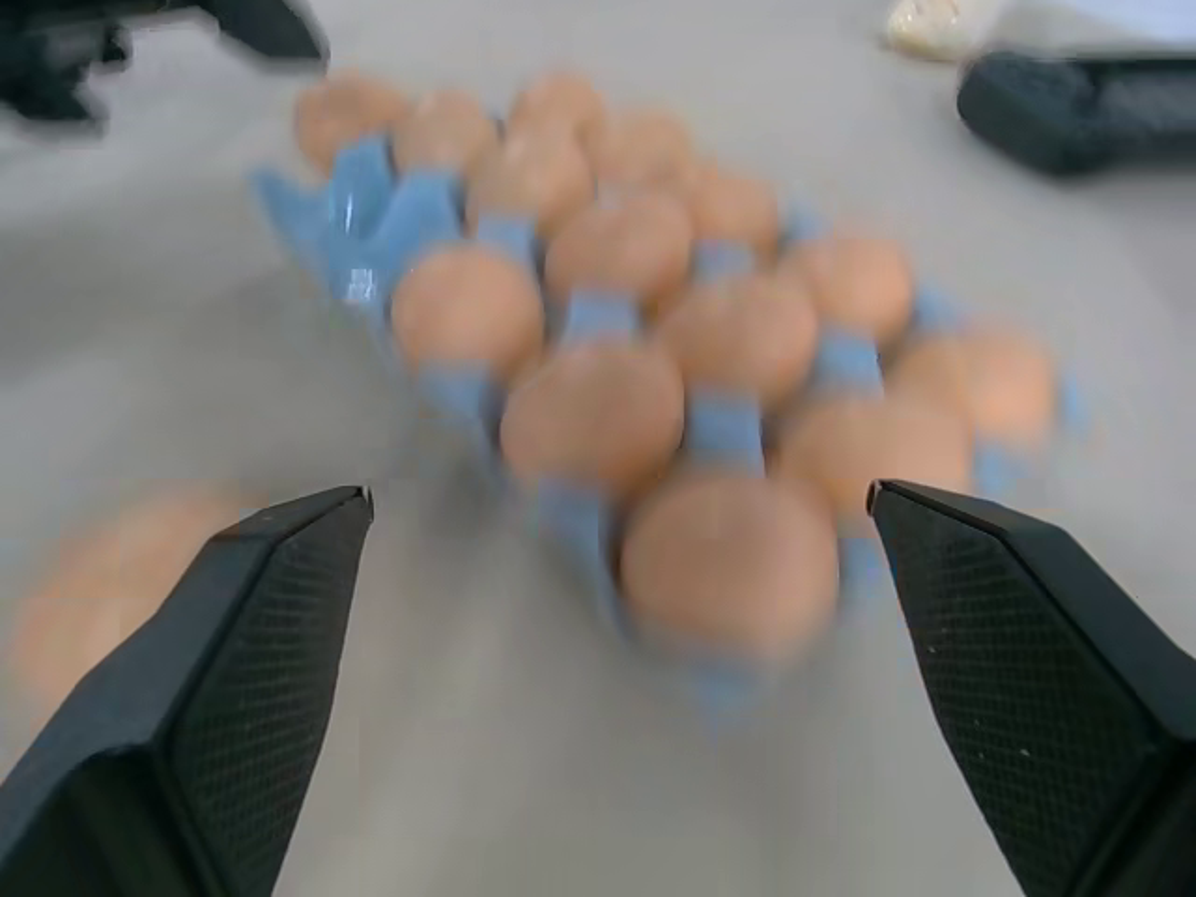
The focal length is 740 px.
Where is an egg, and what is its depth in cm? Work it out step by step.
Location: (729, 559)
Edge pixels: (621, 553), (837, 577)
Apparent size = sqrt((837 - 621)**2 + (577 - 553)**2) = 217 px
Real size ~ 4.4 cm
Distance = focal length * real size / apparent size = 740 * 4.4 / 217 = 15.0 cm
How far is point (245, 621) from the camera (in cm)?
6.5
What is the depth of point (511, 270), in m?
0.202
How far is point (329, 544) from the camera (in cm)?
8.7
